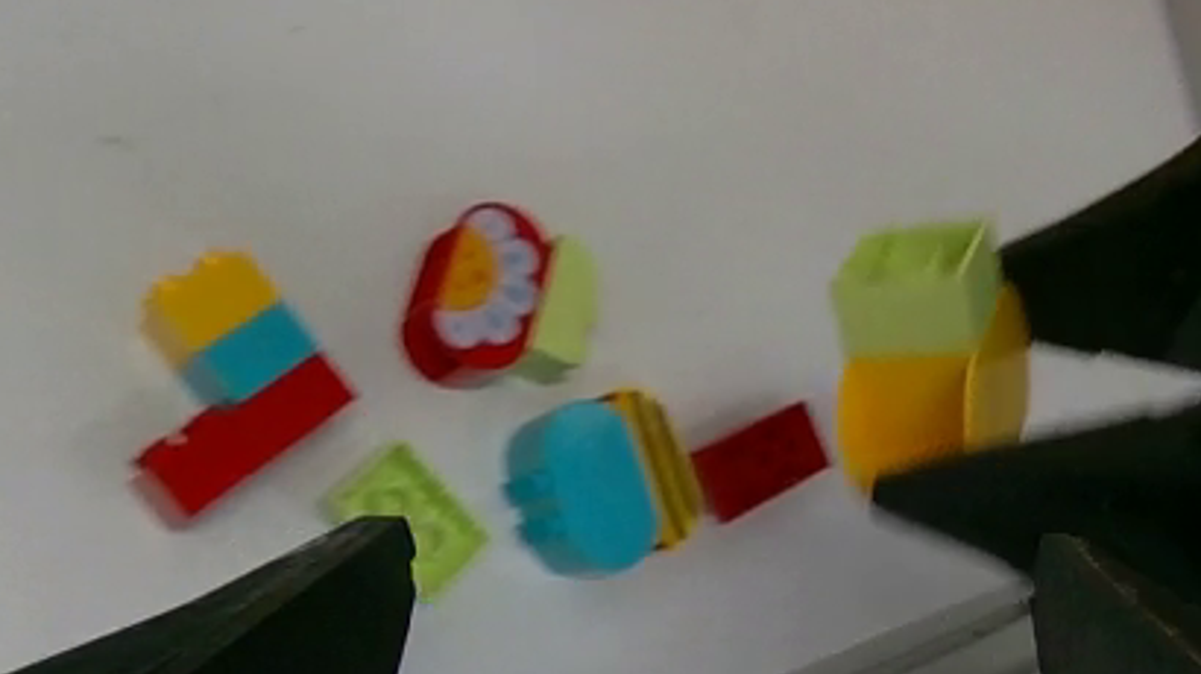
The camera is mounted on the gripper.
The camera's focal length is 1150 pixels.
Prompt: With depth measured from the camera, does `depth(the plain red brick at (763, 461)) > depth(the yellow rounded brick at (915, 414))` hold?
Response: Yes

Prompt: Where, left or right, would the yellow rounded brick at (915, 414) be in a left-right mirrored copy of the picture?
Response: Left

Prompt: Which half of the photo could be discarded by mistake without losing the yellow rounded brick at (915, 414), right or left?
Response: Left

